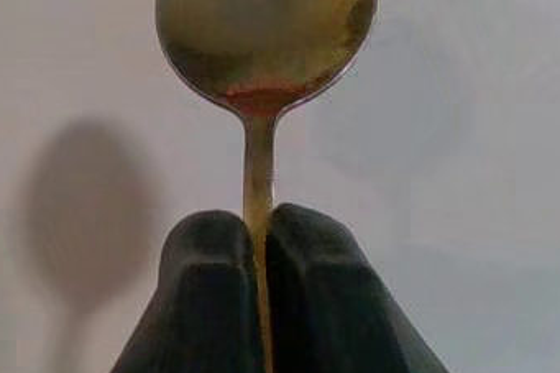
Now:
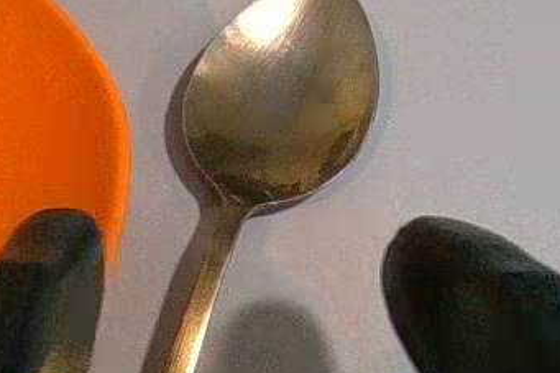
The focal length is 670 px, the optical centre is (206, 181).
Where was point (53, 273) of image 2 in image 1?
on the gripper
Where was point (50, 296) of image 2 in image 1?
on the gripper
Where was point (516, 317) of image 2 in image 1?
on the gripper
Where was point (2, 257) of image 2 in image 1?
on the gripper
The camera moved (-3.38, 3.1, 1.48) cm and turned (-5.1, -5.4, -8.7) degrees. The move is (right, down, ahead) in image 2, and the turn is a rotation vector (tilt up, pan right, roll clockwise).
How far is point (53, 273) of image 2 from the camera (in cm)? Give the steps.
In image 1: it moves with the camera, so can't triangulate
Depth by eye: about 7.5 cm
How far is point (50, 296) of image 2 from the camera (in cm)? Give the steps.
In image 1: it moves with the camera, so can't triangulate
Depth by eye: about 7.2 cm
